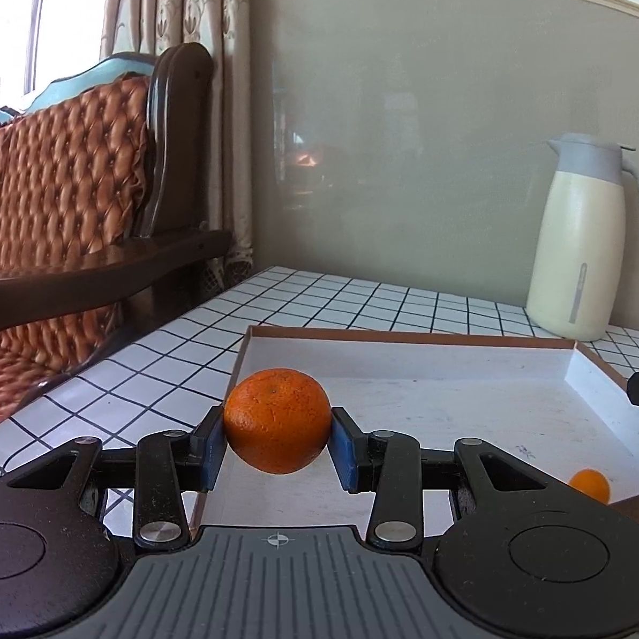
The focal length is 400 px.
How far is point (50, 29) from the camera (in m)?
0.924
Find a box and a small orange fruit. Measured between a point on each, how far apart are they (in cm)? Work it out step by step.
Box: pixel (544, 400), depth ≈ 30.6 cm
Small orange fruit: pixel (277, 412), depth ≈ 12.8 cm
Difference in the image plane ≈ 25.0 cm
Depth difference = 30.6 - 12.8 = 17.8 cm
Total distance = √(difference in the image plane² + depth difference²) = √(25.0² + 17.8²) = 30.7 cm
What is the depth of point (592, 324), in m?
0.412
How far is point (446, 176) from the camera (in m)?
0.570
